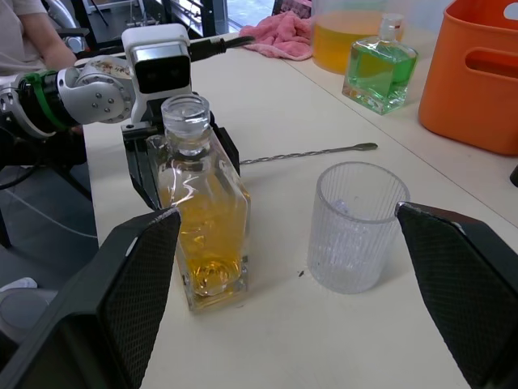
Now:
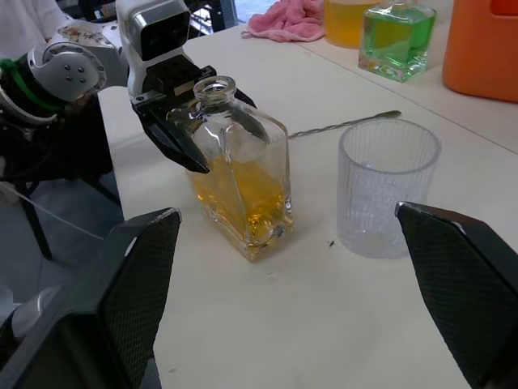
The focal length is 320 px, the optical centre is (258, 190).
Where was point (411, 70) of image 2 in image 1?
[391, 103]
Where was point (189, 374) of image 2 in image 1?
out of view
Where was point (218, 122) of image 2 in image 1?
moved
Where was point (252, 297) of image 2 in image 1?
[219, 324]
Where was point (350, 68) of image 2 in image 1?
[333, 94]
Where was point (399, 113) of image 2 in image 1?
[376, 147]
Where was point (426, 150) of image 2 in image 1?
[396, 198]
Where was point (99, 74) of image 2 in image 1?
moved
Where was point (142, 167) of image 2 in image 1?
[119, 175]
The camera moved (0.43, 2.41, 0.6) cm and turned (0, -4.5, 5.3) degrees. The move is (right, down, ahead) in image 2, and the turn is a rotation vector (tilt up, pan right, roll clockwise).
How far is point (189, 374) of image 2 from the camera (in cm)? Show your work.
Match in image 1: out of view, so can't triangulate
Depth by eye ≈ 21.3 cm
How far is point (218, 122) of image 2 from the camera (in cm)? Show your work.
Match in image 1: it moved, so can't triangulate
Depth by eye ≈ 21.9 cm
